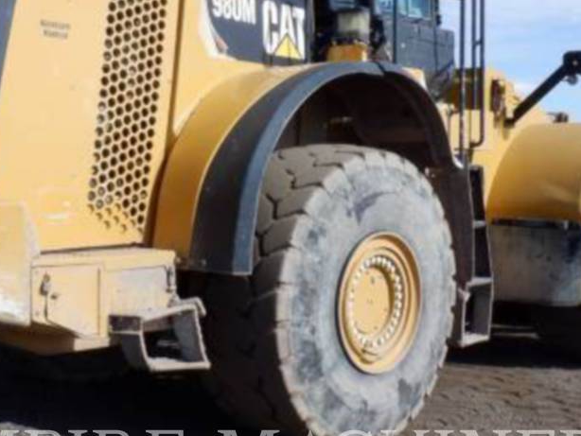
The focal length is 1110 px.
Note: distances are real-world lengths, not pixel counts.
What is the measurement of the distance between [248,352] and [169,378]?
6.31ft

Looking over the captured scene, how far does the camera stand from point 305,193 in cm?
472

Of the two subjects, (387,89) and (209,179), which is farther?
(387,89)

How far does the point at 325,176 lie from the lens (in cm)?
480

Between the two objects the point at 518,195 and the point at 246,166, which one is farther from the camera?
the point at 518,195

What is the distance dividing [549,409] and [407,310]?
121 cm

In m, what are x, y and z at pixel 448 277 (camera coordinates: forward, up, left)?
(5.56, -0.29, -0.79)

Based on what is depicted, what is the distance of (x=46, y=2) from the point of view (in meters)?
4.39

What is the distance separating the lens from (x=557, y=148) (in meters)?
7.10

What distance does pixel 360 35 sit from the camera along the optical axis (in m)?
5.86

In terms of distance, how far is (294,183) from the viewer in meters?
4.78

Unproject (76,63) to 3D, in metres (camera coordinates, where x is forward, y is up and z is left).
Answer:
(4.49, 0.63, 0.87)

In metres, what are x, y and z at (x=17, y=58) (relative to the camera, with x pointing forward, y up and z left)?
(4.32, 0.63, 1.07)

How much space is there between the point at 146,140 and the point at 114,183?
250 mm

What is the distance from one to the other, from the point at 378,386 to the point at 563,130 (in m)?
2.95

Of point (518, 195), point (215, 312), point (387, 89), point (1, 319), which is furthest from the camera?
point (518, 195)

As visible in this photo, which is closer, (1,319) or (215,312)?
(1,319)

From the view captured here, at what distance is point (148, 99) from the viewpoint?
15.6ft

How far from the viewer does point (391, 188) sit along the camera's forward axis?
514 cm

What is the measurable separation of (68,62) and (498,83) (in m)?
3.45

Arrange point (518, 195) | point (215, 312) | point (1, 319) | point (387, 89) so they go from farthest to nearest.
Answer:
point (518, 195)
point (387, 89)
point (215, 312)
point (1, 319)

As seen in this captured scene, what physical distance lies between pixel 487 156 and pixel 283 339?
2.88m

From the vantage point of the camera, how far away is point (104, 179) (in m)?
4.60
